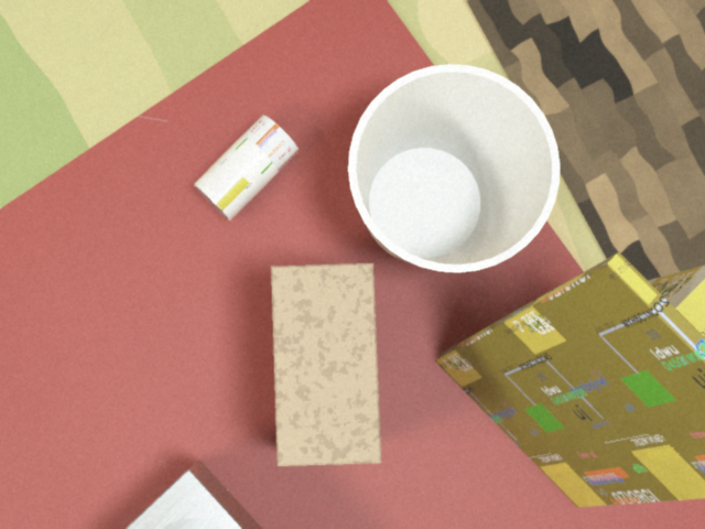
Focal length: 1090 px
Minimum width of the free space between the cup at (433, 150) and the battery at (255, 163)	0.036 m
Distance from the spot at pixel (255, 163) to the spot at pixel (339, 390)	0.143 m
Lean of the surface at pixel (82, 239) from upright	90 degrees
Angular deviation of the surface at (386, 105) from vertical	9 degrees
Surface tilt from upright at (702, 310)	90 degrees
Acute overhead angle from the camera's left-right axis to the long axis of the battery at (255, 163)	46 degrees
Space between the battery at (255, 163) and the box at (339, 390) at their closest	0.039 m
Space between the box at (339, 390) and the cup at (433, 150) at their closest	0.010 m
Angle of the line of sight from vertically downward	7 degrees
